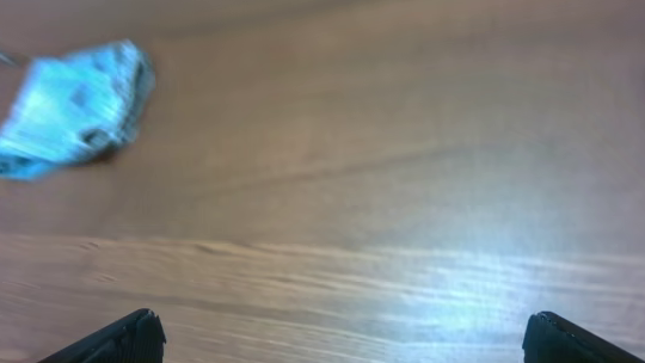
Identify the one closer to the camera: pixel (x=81, y=133) or pixel (x=579, y=281). Tell me briefly.
Pixel (x=579, y=281).
How far away does pixel (x=72, y=158) sit from the point where this was shot? Tell me briefly.
Depth: 629 millimetres.
Pixel (x=151, y=275) from pixel (x=349, y=143), distance? Tell me briefly.
Around 310 millimetres.
